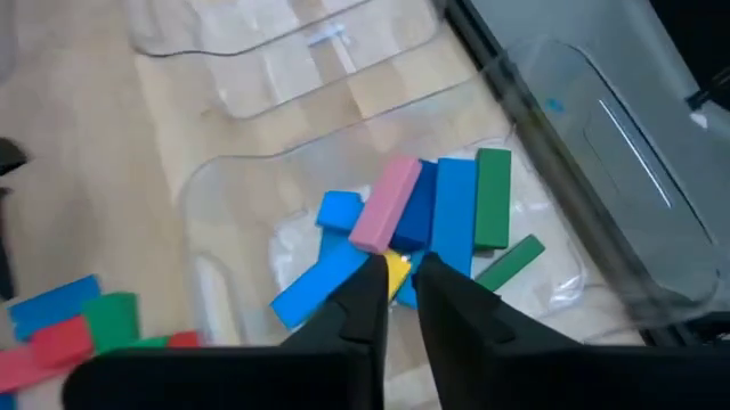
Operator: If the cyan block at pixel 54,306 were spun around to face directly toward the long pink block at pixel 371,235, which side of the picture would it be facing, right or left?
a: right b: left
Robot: a
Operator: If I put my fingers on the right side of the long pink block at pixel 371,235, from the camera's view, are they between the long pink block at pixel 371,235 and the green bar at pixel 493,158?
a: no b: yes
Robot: b
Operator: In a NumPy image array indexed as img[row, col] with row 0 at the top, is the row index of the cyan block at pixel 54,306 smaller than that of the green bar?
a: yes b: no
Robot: b
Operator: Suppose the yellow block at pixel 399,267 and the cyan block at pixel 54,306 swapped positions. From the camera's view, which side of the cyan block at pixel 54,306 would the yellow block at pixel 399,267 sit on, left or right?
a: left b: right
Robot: a
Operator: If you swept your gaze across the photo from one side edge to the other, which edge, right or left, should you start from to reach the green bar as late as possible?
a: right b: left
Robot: b
